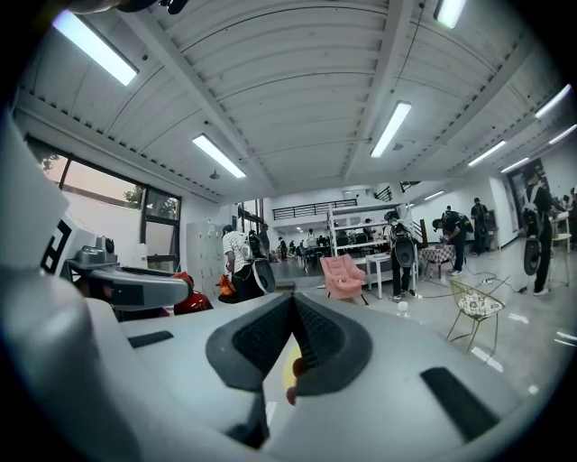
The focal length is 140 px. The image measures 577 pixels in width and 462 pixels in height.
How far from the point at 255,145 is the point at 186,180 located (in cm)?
212.1

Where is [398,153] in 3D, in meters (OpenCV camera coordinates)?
(2.414, -1.652, 2.394)

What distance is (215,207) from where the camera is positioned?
13.452 feet

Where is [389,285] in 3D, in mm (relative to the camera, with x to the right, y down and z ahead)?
(2115, 1282, 2476)

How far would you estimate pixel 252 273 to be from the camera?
5.366 ft

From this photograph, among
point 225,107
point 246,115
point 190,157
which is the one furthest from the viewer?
point 190,157

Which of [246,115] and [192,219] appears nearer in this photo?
[246,115]

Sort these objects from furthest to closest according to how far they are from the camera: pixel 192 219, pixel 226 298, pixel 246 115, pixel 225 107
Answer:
1. pixel 192 219
2. pixel 226 298
3. pixel 246 115
4. pixel 225 107

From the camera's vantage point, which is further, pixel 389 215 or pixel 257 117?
pixel 389 215

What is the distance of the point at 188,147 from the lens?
6.063ft

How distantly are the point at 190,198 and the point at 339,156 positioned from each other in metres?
3.87

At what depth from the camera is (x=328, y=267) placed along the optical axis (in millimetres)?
2520

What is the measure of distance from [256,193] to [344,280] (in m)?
3.27

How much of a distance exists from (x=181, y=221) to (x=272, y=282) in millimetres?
2901

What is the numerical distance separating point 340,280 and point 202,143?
305.1 centimetres

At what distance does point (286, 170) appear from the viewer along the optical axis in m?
3.09

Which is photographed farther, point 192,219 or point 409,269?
point 192,219

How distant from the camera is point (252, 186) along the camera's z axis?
3.75 metres

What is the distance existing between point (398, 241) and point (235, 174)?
3070 mm

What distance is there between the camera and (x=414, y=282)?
6.328 ft

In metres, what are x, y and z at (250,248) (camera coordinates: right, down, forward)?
(-0.533, 0.276, 1.681)

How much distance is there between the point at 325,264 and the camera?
2.54m

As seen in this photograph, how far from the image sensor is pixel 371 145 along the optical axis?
2.24 metres
